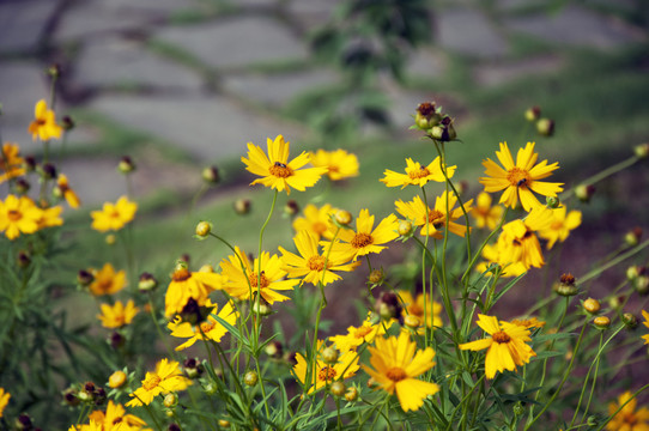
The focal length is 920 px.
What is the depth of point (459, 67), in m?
1.593
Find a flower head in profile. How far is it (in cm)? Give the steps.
Position in the image: (280, 167)
Edge pixels: (242, 157), (319, 178)
Size in pixels = √((319 - 242)² + (178 - 157)²) = 80 px
Physical size ≈ 4.9 cm
Distance from the camera = focal length · physical size / size in pixels = 920 · 4.9 / 80 = 56.4 cm
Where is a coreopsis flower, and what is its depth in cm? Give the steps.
Position in the image: (520, 177)
Edge pixels: (483, 164), (562, 187)
Size in pixels = √((562 - 483)² + (187 - 164)²) = 82 px
Physical size ≈ 5.0 cm
Distance from the camera = focal length · physical size / size in pixels = 920 · 5.0 / 82 = 56.1 cm
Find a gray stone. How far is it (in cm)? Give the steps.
Position in the image: (194, 121)
Edge pixels: (89, 107), (297, 135)
Size in pixels = √((297 - 89)² + (135 - 107)²) = 210 px
Physical size ≈ 32.4 cm
Distance from the camera = focal length · physical size / size in pixels = 920 · 32.4 / 210 = 141.9 cm
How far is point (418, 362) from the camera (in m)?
0.499
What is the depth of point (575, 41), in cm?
168.8
